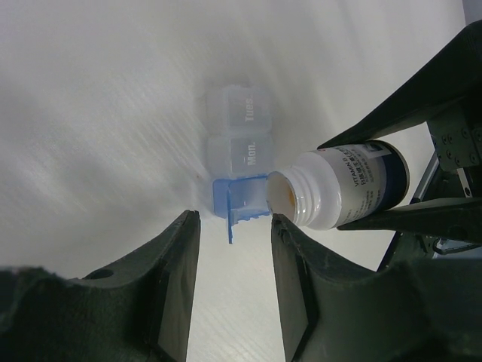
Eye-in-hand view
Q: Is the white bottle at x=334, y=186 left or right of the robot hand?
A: right
